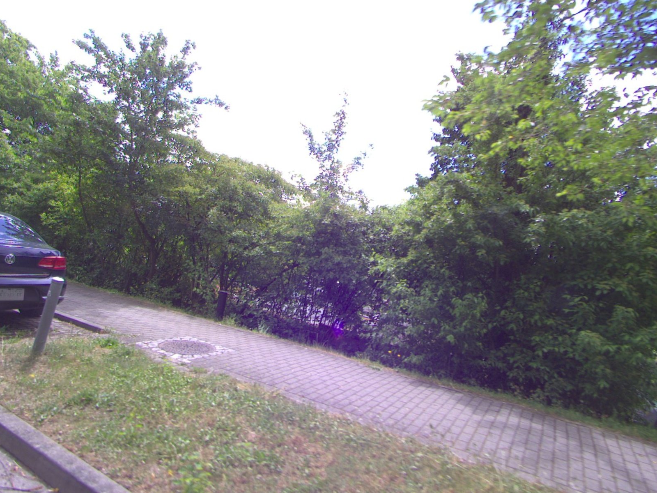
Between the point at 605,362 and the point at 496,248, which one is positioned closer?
the point at 605,362

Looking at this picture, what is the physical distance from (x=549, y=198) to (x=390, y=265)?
2.61m

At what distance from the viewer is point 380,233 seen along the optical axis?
29.9 feet

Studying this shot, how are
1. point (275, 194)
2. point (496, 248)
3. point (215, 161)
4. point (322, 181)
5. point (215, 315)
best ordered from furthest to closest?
point (275, 194) > point (215, 161) > point (322, 181) > point (215, 315) > point (496, 248)

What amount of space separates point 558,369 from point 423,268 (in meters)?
2.52

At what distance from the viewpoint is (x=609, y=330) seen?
5608 mm

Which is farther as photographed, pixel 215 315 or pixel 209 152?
pixel 209 152

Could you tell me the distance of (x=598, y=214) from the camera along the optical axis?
5982 millimetres

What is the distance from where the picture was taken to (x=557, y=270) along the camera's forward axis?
6.27m

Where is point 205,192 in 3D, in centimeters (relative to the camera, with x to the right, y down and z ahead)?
(-275, -115, 910)

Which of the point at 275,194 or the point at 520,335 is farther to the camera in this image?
the point at 275,194

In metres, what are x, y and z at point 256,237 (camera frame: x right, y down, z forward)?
(-1.65, -0.20, 9.26)

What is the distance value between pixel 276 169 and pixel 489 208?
6506mm

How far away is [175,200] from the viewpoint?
11.1 m

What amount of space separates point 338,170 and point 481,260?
4.59 metres

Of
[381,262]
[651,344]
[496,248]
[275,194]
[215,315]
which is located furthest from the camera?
[275,194]

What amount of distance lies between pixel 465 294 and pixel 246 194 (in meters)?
5.95

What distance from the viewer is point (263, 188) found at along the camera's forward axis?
395 inches

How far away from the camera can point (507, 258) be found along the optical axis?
249 inches

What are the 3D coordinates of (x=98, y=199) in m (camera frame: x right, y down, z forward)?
(-6.50, -1.29, 11.46)

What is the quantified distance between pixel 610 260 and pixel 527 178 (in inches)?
65.6

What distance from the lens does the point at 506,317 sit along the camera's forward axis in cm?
643

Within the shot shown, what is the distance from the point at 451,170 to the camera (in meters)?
5.93
